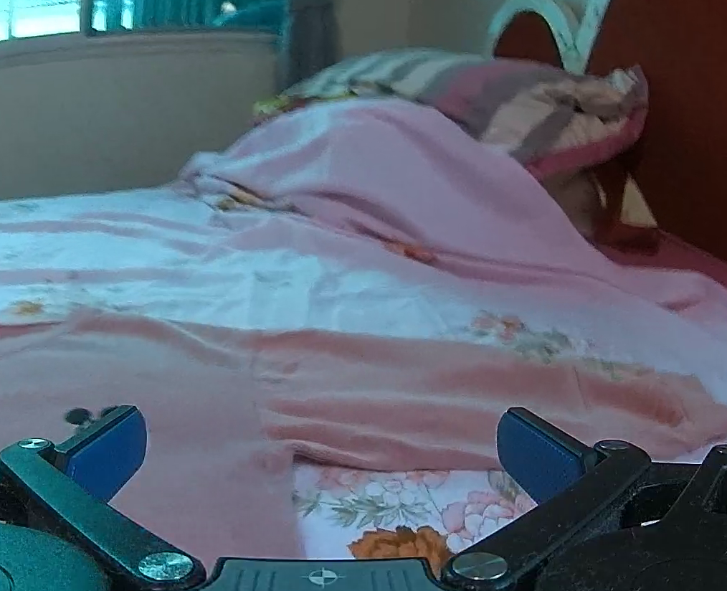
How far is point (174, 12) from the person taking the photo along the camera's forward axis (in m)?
1.714

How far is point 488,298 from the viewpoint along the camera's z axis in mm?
598

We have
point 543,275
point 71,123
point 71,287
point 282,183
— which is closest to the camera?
point 71,287

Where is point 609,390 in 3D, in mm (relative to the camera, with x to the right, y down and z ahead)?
(206, 79, 409)

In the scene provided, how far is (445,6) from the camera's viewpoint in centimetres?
158.7

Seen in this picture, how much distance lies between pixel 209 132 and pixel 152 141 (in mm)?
208

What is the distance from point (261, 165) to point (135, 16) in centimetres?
136.6

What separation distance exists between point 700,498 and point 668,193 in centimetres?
90.0

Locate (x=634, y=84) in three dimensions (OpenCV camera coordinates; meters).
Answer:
(0.483, -0.363, 0.801)

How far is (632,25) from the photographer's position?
2.640ft

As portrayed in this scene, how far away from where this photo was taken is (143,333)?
0.452 m

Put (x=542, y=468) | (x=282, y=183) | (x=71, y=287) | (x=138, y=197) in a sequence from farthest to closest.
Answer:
(x=138, y=197) → (x=282, y=183) → (x=71, y=287) → (x=542, y=468)

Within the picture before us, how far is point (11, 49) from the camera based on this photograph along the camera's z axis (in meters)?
1.439

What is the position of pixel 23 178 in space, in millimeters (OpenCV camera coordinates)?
(-1192, -410, 1577)

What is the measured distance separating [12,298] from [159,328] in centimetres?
21.7

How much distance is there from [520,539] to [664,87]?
94.7 cm

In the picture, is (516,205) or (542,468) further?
(516,205)

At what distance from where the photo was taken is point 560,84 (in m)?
0.771

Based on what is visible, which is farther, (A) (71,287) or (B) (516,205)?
(B) (516,205)

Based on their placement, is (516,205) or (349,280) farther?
(516,205)

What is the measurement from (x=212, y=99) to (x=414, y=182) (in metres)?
1.323

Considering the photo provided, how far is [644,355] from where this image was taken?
0.475m

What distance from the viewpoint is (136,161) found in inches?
67.56
